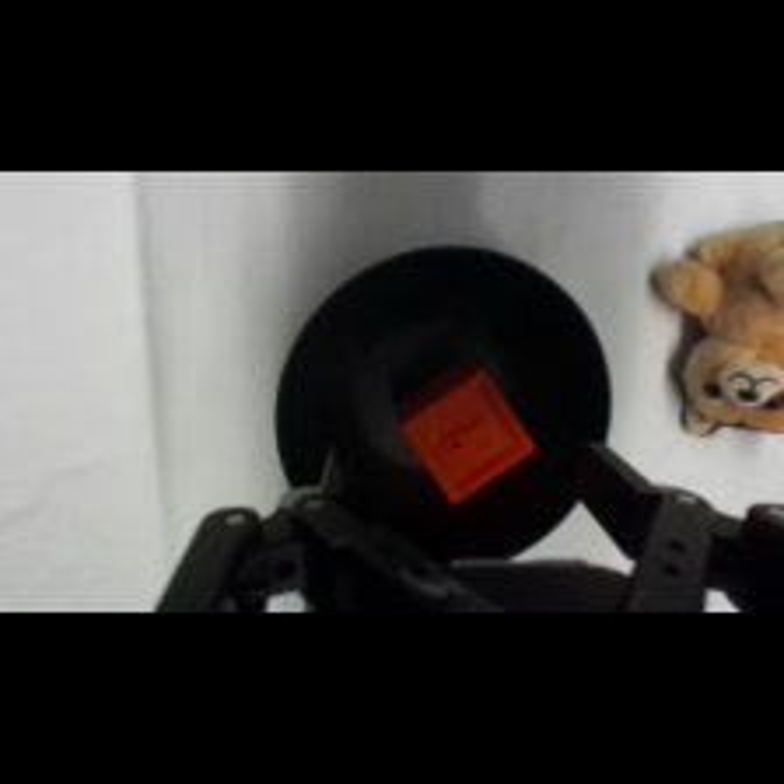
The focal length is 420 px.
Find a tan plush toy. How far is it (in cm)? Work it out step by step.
Pixel: (733, 285)
Opposite edges: (721, 236), (721, 425)
Size in the image = 425 - 236 = 189 px
Actual size ≈ 11.5 cm
Distance from the camera = focal length * actual size / size in the image = 420 * 11.5 / 189 = 25.6 cm
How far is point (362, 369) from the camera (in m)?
0.265
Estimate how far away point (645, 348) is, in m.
0.284
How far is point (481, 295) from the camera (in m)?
0.241
